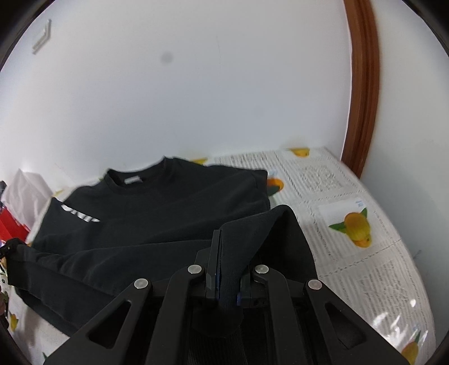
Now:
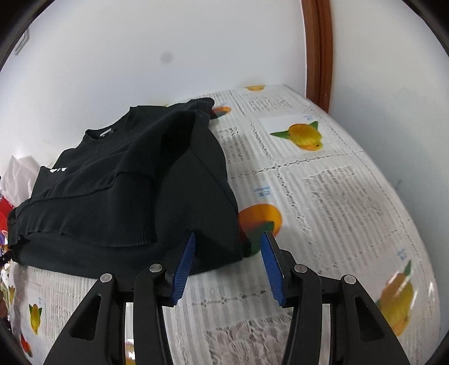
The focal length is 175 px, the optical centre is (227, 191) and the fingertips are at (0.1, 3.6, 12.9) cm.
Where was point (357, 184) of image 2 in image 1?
[395, 277]
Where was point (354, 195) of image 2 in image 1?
[391, 289]
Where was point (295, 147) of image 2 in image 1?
[351, 243]
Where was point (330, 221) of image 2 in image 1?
[374, 316]
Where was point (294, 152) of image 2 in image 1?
[351, 250]
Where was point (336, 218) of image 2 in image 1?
[378, 312]
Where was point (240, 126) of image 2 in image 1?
[299, 213]
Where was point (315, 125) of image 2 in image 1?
[365, 212]
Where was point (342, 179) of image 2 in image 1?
[385, 275]
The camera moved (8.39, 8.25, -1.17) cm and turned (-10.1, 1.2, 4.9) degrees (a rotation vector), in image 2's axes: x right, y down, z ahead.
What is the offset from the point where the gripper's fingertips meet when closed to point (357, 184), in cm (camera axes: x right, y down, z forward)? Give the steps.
Match in image 1: (395, 277)
Lens distortion: too large to triangulate
Depth by eye ≈ 16.2 cm
Right of the camera ≈ 15.3 cm
Down from the camera ≈ -0.8 cm
Offset = (right, down, depth) - fingertips = (15.3, -0.8, 16.2) - (0.1, 3.6, 12.9) = (15.2, -4.4, 3.3) cm
Between the fingers? no
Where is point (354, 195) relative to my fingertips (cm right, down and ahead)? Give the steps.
Match in image 1: (391, 289)
Lens distortion: too large to triangulate
Depth by eye ≈ 15.4 cm
Right of the camera ≈ 13.9 cm
Down from the camera ≈ 0.5 cm
Offset = (right, down, depth) - fingertips = (13.9, 0.5, 15.4) - (0.1, 3.6, 12.9) = (13.8, -3.1, 2.5) cm
Between the fingers? no
